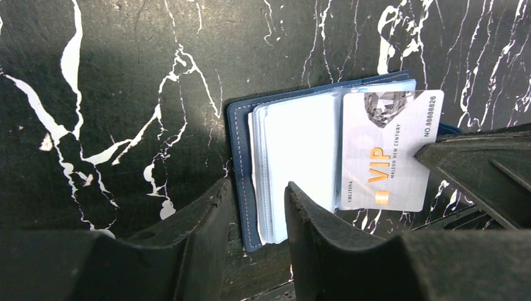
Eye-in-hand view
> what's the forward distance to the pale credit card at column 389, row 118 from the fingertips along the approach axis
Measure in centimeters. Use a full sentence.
Counting only the direction the gripper points, the pale credit card at column 389, row 118 is ahead of the jaw tips by 3.8 centimeters.
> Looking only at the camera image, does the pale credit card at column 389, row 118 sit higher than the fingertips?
Yep.
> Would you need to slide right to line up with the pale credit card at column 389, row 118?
Yep
